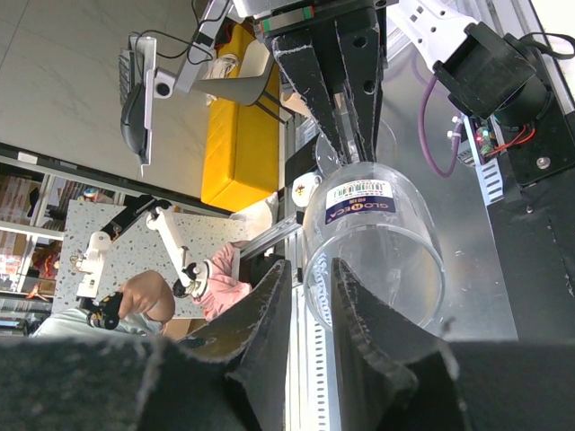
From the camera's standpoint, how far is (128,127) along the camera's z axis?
1.980 feet

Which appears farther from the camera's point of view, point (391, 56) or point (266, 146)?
point (266, 146)

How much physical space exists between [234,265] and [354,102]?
77.9cm

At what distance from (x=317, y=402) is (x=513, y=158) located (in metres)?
0.49

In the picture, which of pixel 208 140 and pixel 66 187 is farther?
pixel 208 140

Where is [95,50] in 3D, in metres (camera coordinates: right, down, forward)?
(-1.277, -1.103, 2.681)

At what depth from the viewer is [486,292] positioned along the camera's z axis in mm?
450

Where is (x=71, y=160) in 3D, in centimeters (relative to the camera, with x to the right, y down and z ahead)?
(-128.3, -32.9, 239.8)

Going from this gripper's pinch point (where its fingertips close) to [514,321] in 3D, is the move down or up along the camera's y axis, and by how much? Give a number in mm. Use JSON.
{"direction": "down", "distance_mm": 99}

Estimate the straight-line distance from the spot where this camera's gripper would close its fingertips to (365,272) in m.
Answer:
0.02

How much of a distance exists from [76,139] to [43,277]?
1516mm

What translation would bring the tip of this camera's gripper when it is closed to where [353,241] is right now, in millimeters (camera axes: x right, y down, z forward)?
(17, -9, 2)

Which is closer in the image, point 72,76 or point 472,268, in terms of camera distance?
point 472,268

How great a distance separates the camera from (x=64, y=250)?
2319mm

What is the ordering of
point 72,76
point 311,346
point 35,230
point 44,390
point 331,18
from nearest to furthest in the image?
point 44,390
point 331,18
point 311,346
point 35,230
point 72,76

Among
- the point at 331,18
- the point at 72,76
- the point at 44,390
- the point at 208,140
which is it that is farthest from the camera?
the point at 208,140

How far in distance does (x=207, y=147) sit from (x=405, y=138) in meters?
2.52

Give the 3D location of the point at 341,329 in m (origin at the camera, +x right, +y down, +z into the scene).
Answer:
(0.014, 0.030, 0.099)

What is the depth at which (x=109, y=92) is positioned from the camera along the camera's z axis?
2.65 m

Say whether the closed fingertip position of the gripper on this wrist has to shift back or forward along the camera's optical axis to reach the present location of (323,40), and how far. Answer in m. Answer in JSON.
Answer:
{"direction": "forward", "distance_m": 0.066}

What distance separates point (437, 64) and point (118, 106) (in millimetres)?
2650

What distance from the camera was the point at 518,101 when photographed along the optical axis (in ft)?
1.36

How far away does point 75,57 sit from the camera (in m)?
2.59

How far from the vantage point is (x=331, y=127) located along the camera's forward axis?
9.84 inches

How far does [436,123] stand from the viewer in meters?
0.58

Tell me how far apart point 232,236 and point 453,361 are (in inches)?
110.61

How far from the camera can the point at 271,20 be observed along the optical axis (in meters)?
0.21
